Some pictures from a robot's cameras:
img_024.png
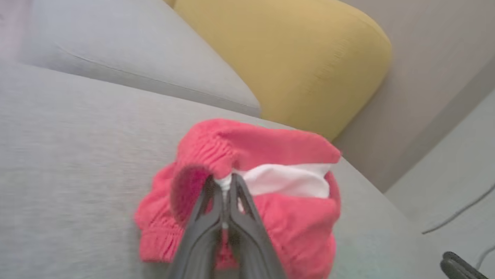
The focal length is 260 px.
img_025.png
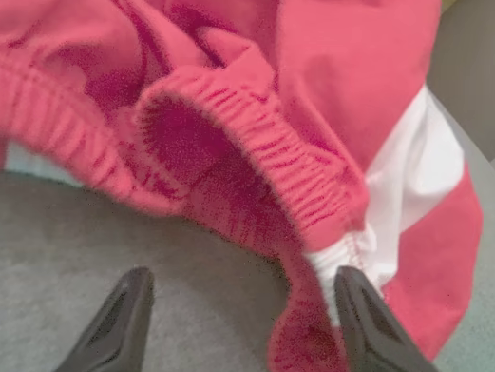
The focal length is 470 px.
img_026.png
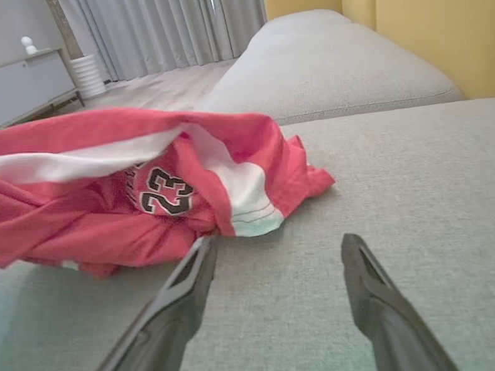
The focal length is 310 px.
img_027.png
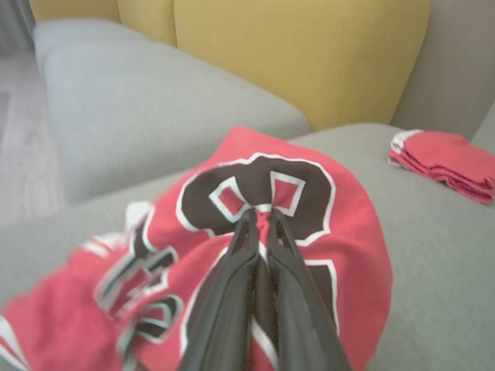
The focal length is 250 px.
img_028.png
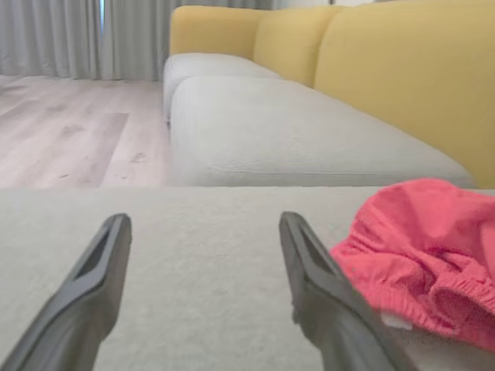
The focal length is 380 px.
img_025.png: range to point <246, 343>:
6 in
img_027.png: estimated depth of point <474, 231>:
11 in
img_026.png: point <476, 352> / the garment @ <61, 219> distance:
9 in
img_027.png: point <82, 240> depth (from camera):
10 in
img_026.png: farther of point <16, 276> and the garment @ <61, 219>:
point <16, 276>
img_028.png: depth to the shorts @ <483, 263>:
11 in
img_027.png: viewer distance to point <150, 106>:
22 in
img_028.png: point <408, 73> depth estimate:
42 in
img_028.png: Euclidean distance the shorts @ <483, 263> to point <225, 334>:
7 in
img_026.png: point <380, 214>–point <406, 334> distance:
7 in
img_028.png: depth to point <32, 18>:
126 in
